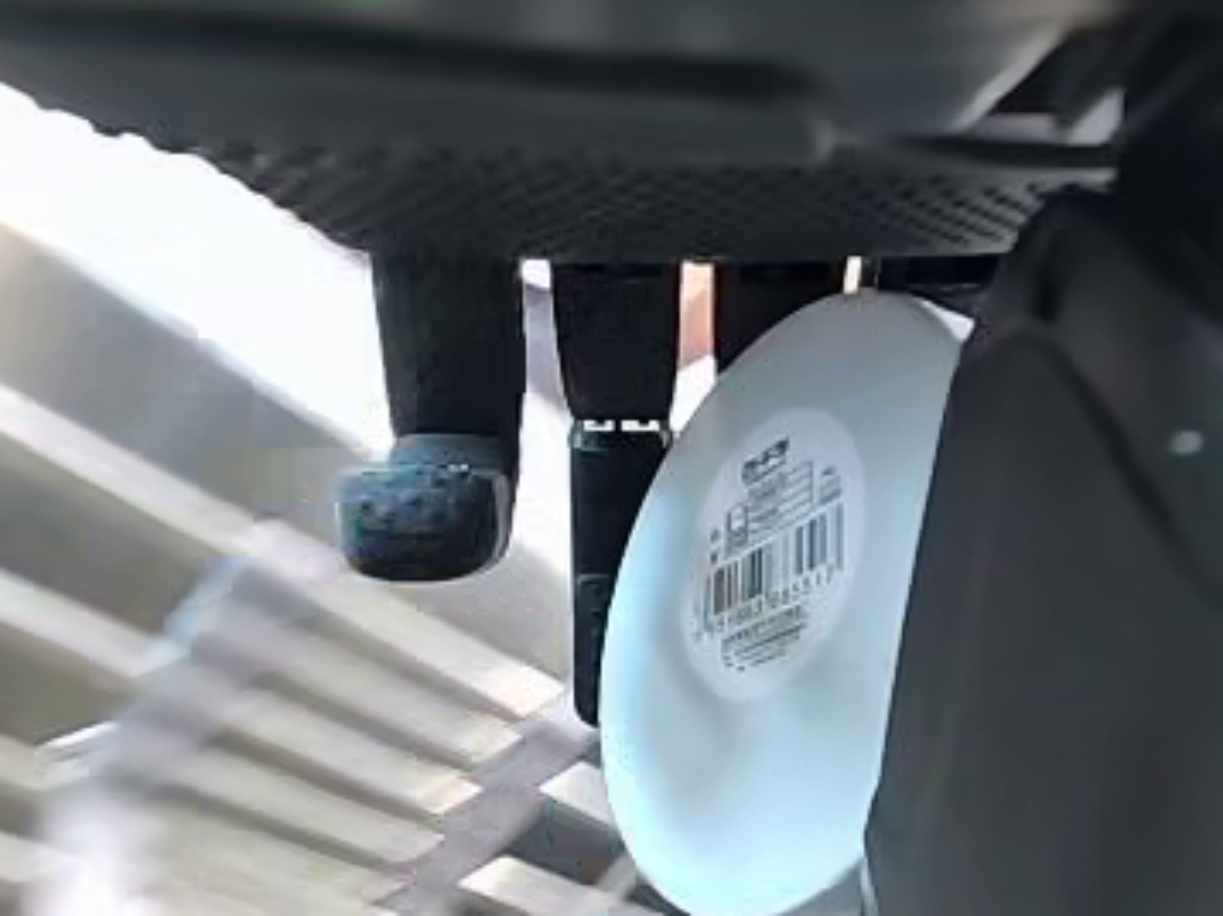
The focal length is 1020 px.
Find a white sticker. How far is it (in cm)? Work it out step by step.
Location: (784, 504)
Edges: (757, 694), (795, 410)
Size in the image = sqrt((795 - 757)^2 + (694 - 410)^2) = 287 px
Physical size: about 2.7 cm
Depth = focal length * physical size / size in the image = 1020 * 2.7 / 287 = 9.6 cm
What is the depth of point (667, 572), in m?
0.11
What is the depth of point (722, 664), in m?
0.10
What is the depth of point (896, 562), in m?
0.08
